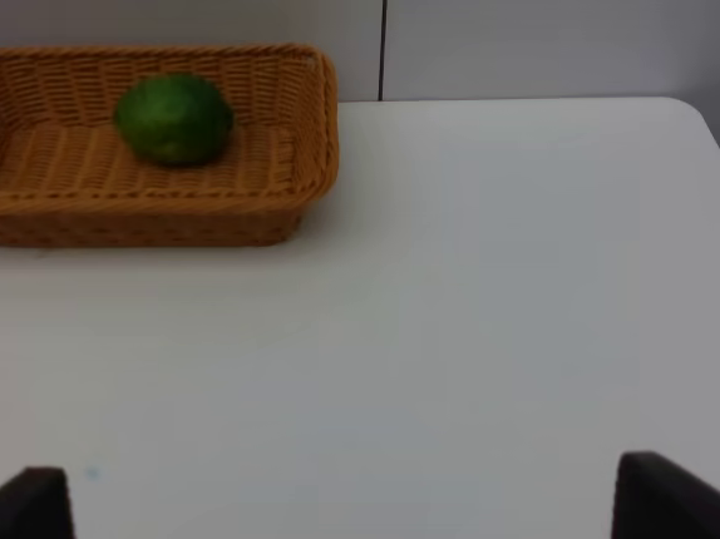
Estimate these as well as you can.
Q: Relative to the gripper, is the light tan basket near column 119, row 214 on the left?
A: yes
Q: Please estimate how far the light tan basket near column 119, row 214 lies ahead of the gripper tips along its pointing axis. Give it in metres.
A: 0.386 m
